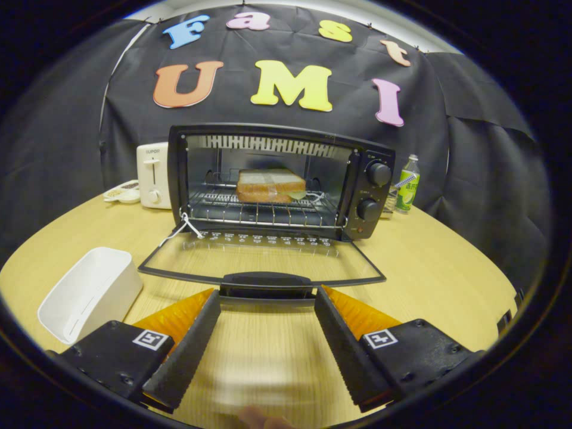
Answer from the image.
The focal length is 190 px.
the green bottle @ (410, 187) depth estimate: 45.3 centimetres
shallower of the white toaster @ (154, 175) and pixel (339, 302): pixel (339, 302)
measured distance the white toaster @ (154, 175) to the green bottle @ (410, 187): 62.6 centimetres
pixel (339, 302)–the toaster oven @ (376, 190) distance: 20.5 centimetres
sensor-to-toaster oven @ (376, 190) distance: 26.0 centimetres
